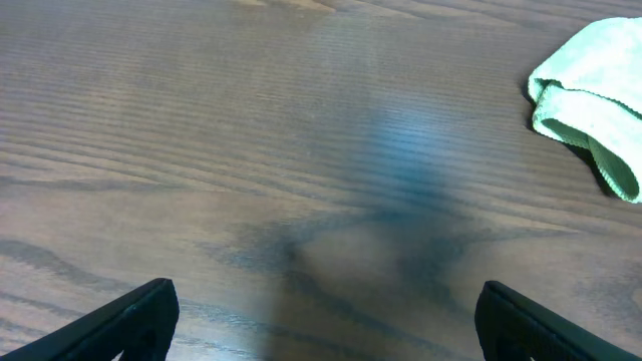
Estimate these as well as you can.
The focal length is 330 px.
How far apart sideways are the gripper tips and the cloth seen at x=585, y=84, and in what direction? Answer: right by 18.0 centimeters
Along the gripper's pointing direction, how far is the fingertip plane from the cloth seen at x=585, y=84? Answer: about 15.7 centimeters
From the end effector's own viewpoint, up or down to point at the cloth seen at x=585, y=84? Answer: up
